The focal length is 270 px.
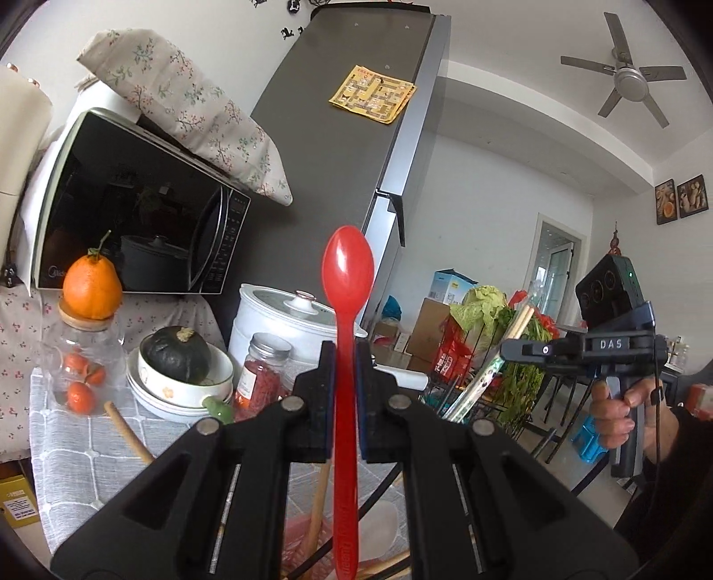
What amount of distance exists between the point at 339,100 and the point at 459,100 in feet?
6.608

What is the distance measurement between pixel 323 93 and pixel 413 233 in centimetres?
240.3

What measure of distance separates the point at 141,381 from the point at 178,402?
64 millimetres

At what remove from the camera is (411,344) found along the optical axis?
134.9 cm

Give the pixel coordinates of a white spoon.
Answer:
(378, 521)

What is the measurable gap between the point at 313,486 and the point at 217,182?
537mm

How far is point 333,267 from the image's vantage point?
133 mm

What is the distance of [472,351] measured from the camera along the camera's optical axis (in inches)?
22.29

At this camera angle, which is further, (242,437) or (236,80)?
(236,80)

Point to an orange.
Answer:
(92, 286)

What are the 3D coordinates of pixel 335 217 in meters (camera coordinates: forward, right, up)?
(0.737, -0.024, 0.174)

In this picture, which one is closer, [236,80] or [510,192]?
[236,80]

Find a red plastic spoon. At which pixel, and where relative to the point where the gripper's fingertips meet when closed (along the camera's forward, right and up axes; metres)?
[347, 277], offset (-0.002, 0.002, 0.036)

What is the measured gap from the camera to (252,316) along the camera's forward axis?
411 mm

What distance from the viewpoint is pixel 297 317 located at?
41.4cm

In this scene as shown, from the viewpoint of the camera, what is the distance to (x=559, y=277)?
2.873 meters

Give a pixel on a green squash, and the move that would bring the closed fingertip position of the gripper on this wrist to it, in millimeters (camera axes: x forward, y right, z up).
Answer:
(178, 357), offset (170, -217, -65)

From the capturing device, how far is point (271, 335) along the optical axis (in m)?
0.384

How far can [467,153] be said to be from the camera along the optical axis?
2.889 m

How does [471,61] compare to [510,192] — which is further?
[510,192]

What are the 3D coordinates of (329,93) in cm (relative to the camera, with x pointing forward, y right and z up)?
(76.0, -4.8, 62.5)
